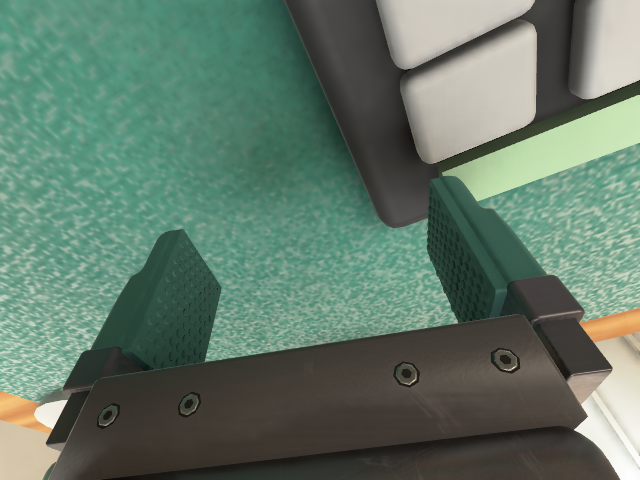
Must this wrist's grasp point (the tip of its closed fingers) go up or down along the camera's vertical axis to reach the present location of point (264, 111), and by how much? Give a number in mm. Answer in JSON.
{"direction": "up", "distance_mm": 59}

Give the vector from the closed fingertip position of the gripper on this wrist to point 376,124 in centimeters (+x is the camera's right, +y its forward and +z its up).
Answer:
(2.7, 0.1, 4.8)

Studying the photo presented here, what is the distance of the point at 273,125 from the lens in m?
0.150

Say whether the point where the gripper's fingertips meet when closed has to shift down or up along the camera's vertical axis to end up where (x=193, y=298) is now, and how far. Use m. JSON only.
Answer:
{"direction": "down", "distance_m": 0.023}

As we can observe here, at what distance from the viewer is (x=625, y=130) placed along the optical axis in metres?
0.131

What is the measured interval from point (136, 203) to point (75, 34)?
80 mm

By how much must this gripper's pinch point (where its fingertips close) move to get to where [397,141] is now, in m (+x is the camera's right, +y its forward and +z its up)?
(0.037, 0.006, 0.043)

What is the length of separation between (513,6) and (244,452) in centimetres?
13.6

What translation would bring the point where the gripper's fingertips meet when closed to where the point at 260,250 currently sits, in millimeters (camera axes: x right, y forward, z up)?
(-35, 73, -7)

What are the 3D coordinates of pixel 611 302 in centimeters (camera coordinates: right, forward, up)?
(24.8, 26.7, -5.3)

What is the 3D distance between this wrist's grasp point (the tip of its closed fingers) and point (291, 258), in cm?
8.2

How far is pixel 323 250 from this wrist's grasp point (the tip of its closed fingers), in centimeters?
7.7

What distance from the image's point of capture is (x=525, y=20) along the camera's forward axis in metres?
0.110

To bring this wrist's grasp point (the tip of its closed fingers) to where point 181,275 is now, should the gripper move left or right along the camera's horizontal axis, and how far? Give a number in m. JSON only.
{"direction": "left", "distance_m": 0.048}

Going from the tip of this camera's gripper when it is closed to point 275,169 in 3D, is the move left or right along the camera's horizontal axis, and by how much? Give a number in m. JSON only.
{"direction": "left", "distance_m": 0.020}

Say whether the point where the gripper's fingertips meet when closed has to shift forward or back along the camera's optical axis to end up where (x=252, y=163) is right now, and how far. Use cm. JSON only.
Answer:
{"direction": "forward", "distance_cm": 3.2}

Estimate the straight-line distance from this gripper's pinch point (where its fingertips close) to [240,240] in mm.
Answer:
81

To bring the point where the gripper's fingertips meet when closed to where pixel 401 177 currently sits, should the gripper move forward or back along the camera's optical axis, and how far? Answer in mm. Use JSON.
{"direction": "forward", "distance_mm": 19}

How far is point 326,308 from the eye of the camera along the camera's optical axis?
0.252 meters

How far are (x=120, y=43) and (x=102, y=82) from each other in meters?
0.019
